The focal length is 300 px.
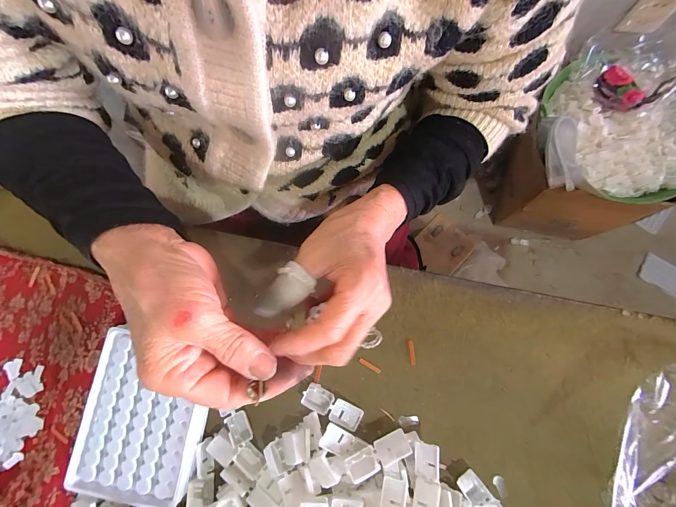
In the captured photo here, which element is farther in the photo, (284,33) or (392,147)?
(392,147)

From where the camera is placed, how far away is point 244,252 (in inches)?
12.08

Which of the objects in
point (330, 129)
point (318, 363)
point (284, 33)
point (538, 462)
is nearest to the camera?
point (284, 33)

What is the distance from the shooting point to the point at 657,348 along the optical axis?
0.276m

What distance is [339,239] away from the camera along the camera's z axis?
20.9 centimetres

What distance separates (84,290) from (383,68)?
13.14 inches

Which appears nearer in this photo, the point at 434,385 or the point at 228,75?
the point at 228,75

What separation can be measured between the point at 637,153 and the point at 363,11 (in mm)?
799

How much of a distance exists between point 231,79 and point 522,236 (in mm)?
1032

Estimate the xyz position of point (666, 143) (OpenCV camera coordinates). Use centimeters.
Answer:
(69.5, -23.4, 63.3)

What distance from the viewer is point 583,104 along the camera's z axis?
0.660 meters

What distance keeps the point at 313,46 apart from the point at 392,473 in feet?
1.025

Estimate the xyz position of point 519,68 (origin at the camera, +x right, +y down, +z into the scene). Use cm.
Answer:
(13.6, -13.9, 22.5)

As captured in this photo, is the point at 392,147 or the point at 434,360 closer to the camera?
the point at 434,360

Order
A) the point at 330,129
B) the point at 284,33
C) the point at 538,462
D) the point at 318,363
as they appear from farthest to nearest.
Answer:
1. the point at 538,462
2. the point at 330,129
3. the point at 318,363
4. the point at 284,33

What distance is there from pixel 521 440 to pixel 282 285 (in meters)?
0.255

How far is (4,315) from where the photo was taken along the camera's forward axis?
0.967 feet

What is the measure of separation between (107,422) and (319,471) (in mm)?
181

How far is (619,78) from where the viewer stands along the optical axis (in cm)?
62.0

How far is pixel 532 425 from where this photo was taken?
26.7 centimetres

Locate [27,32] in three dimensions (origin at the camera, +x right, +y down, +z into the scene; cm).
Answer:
(-20.3, -14.4, 19.6)

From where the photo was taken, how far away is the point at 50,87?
0.763ft

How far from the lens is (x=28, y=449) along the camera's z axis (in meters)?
0.271
